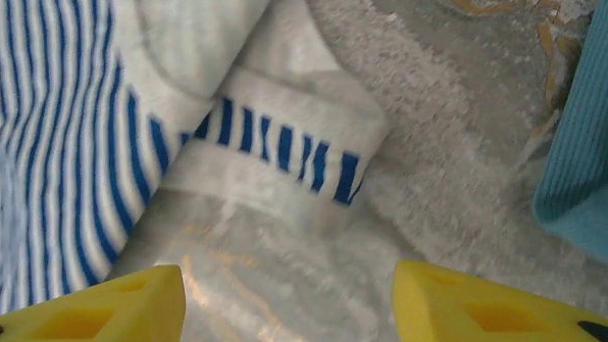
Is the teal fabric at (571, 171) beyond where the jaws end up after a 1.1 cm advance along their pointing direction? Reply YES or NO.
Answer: YES
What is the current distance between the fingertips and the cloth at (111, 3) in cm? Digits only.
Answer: 13.6
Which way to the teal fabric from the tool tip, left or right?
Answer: right
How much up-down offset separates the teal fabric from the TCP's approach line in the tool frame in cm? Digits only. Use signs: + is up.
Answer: +1.6
